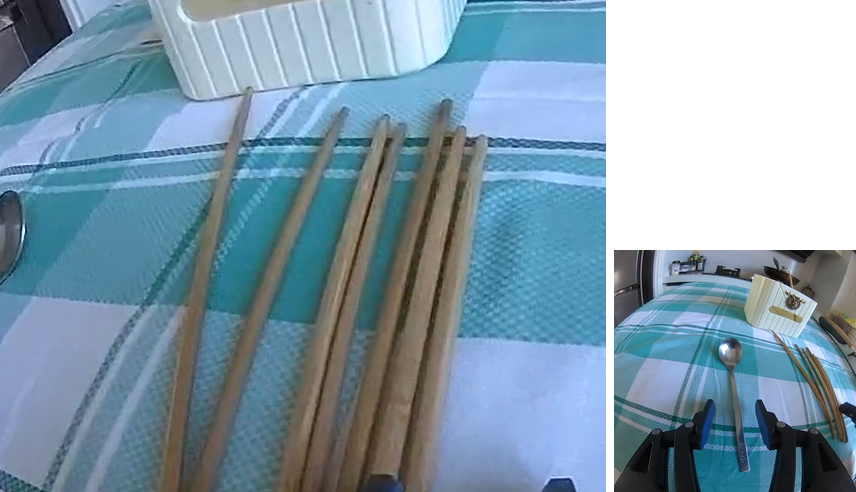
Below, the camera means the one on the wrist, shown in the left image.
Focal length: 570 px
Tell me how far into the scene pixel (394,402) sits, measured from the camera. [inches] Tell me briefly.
Its depth is about 5.5 inches.
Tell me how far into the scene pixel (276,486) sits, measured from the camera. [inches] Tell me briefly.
Its depth is about 5.2 inches.
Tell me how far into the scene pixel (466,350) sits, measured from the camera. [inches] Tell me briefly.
Its depth is about 5.8 inches.
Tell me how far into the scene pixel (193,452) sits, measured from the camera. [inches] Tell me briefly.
Its depth is about 6.0 inches.
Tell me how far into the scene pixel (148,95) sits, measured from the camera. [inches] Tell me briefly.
Its depth is about 14.4 inches.
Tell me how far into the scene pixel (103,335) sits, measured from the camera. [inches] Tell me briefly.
Its depth is about 8.0 inches.
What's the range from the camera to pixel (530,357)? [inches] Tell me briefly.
I'd say 5.5 inches.
